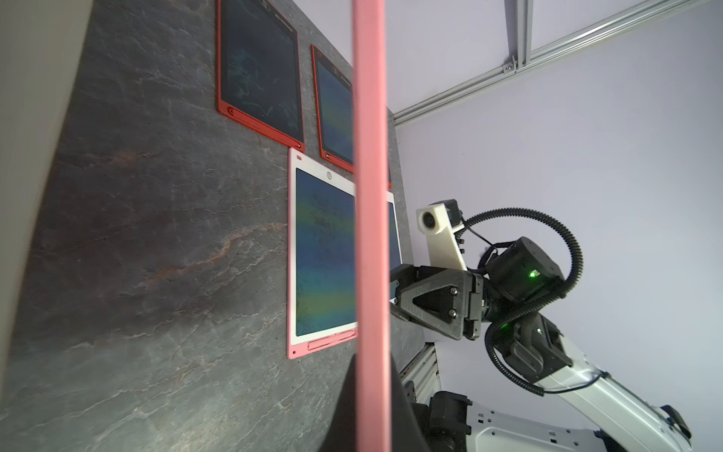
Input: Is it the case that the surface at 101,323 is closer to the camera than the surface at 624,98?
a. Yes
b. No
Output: a
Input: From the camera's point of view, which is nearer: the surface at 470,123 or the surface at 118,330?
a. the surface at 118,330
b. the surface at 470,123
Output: a
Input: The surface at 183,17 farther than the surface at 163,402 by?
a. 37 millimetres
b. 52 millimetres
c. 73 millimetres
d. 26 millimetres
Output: c
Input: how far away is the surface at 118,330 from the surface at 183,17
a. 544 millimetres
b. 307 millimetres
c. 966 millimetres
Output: b
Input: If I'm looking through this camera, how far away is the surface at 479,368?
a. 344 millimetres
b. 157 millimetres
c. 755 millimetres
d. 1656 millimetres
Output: c
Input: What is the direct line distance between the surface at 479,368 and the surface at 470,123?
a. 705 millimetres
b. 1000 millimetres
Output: a
